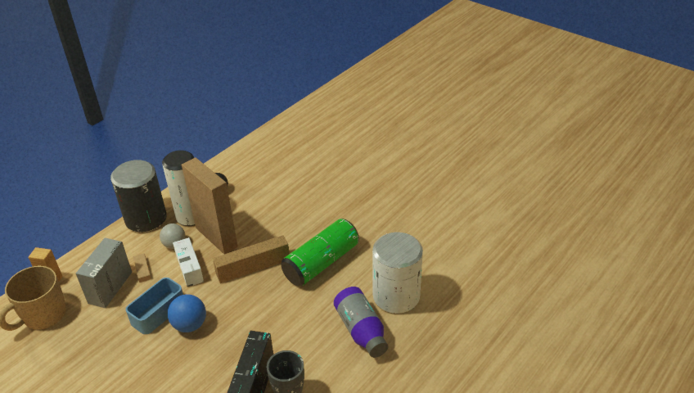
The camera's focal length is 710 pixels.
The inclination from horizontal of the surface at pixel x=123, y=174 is 0°.
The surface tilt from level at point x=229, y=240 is 90°.
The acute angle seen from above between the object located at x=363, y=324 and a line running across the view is 66°.
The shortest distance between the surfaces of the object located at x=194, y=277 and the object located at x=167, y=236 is 0.6 cm.
